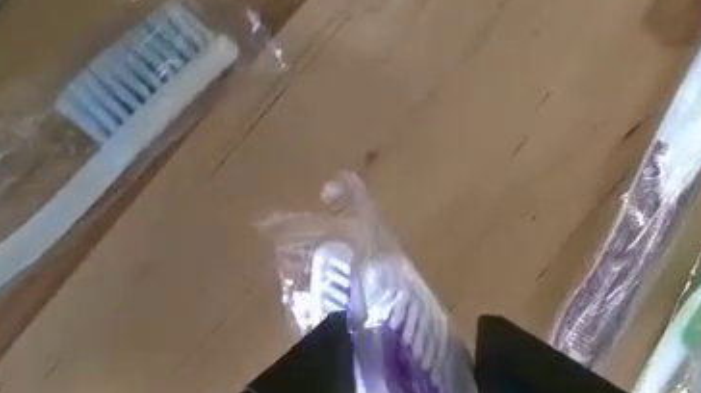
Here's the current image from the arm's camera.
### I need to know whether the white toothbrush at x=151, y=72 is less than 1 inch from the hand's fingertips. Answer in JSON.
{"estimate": false}

